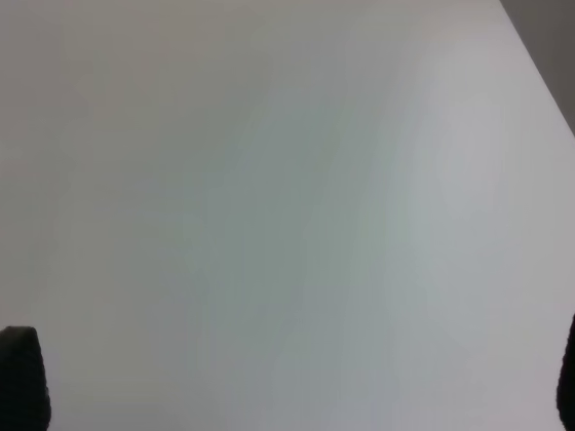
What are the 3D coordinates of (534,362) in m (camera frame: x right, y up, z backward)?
(0.134, -0.080, -0.338)

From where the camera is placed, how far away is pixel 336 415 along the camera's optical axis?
31.9 centimetres

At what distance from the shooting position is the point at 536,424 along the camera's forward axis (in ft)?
1.04

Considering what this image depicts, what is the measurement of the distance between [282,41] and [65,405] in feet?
1.09

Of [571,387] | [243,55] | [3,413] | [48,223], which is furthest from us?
[243,55]

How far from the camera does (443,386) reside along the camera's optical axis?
0.33 meters

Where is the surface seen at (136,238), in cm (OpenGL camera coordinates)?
(-9.5, -1.5, -39.0)

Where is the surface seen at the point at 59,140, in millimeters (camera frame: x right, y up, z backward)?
(-163, 54, -445)

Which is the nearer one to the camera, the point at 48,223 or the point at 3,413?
the point at 3,413

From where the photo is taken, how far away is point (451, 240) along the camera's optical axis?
1.276 ft

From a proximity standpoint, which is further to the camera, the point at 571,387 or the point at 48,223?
the point at 48,223

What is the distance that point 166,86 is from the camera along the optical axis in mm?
482

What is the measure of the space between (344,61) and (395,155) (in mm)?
109

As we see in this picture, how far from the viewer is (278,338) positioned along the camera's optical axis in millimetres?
346

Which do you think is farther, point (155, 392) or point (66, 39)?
point (66, 39)

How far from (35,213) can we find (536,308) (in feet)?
1.03

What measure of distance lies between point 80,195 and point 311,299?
171mm

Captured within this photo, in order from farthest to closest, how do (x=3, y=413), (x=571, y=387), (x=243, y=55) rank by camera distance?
(x=243, y=55), (x=571, y=387), (x=3, y=413)

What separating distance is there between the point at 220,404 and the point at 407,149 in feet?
0.73

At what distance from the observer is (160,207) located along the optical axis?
406mm

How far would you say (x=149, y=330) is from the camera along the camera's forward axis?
13.74 inches

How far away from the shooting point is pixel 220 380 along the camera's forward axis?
33.1cm

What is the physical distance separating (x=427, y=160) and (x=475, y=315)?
0.12 metres
